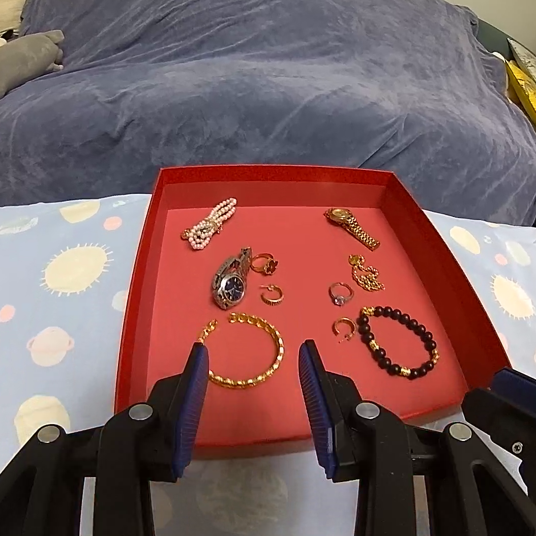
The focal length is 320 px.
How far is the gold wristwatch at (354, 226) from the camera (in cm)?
31.5
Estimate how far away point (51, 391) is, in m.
0.173
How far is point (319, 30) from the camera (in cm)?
81.3
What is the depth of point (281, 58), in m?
0.808
